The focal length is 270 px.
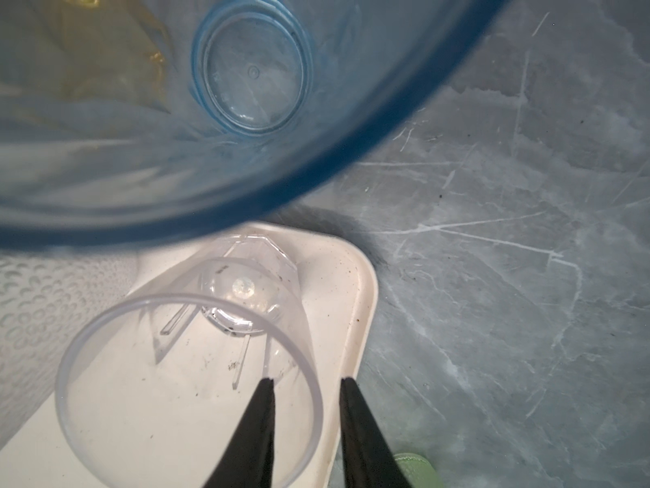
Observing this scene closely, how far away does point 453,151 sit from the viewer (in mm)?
161

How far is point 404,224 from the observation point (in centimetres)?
17.2

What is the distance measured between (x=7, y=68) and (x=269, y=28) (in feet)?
0.443

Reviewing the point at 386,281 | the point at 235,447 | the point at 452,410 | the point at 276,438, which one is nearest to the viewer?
the point at 235,447

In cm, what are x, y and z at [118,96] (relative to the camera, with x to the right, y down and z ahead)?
(-10.9, -7.3, 13.7)

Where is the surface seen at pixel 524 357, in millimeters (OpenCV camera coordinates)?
(144, 77, 209)

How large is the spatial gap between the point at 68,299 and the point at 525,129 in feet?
0.775

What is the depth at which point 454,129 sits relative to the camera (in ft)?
0.517

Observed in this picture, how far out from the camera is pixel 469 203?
17.1 cm

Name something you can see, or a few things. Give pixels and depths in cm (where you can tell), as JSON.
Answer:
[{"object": "tray", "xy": [366, 304], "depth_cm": 17.5}, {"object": "clear glass", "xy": [188, 338]}]

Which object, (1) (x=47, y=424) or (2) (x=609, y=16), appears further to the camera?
(1) (x=47, y=424)

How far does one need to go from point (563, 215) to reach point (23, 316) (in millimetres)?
266

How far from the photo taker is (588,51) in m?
0.152

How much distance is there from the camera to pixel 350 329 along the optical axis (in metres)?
0.186

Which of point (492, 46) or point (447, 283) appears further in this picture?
point (447, 283)

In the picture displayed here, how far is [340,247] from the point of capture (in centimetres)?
16.3

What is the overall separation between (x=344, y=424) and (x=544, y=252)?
175 millimetres

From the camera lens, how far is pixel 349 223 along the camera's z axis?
0.552ft
